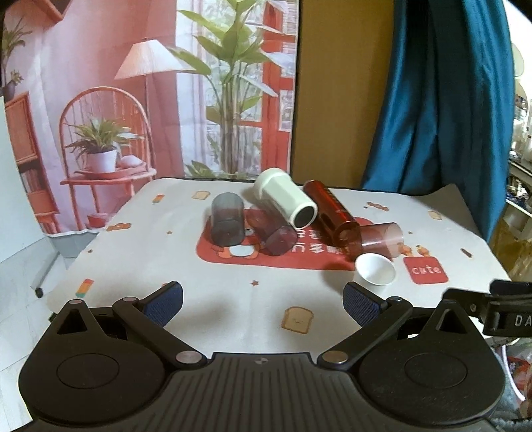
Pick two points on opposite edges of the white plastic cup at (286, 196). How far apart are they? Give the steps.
Actual size: about 15.0 cm
Edge pixels: (259, 175), (314, 219)
Apparent size = sqrt((314 - 259)^2 + (219 - 175)^2) = 70 px
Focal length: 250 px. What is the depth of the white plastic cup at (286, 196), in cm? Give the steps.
Distance = focal length * actual size / apparent size = 250 * 15.0 / 70 = 53.6 cm
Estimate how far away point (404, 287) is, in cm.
37.4
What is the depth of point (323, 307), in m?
0.347
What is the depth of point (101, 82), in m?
0.599
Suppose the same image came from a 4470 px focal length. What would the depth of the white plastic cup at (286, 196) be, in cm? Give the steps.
Distance = focal length * actual size / apparent size = 4470 * 15.0 / 70 = 957.9 cm
